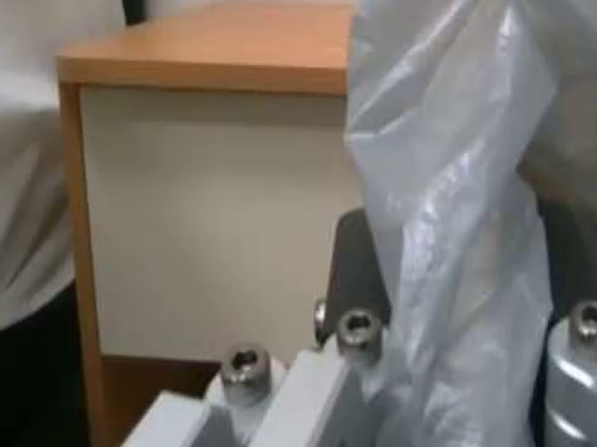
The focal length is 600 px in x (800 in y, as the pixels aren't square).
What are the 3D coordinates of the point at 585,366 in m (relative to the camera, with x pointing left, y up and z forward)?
(-0.047, -0.018, 0.094)

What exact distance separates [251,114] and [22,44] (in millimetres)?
203

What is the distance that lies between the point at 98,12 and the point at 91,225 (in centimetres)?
21.8

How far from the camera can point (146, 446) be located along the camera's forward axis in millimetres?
88

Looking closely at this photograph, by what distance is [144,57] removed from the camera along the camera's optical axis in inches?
15.43

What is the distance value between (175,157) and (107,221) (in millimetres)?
61

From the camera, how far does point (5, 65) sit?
46.3 centimetres

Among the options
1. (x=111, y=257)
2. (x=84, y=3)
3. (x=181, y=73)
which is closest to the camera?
(x=181, y=73)

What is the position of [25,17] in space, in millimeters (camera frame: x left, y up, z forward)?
(205, 119, 488)

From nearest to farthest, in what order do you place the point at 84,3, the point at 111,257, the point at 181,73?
the point at 181,73 < the point at 111,257 < the point at 84,3

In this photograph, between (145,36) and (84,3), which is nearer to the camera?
(145,36)

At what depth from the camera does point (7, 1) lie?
0.474 metres

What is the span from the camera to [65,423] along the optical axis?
1.980 feet

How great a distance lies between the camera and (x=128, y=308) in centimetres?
45.0

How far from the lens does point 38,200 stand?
499 millimetres

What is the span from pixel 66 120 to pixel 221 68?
11.3 centimetres

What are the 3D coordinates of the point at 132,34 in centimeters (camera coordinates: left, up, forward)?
(12.4, 10.9, 47.8)

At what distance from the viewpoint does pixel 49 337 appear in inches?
22.17

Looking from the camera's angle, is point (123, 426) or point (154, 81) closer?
point (154, 81)

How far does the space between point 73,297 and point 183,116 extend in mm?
248

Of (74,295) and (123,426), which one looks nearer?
(123,426)

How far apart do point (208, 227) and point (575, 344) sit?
342 millimetres

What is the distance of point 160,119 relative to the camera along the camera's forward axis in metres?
0.408
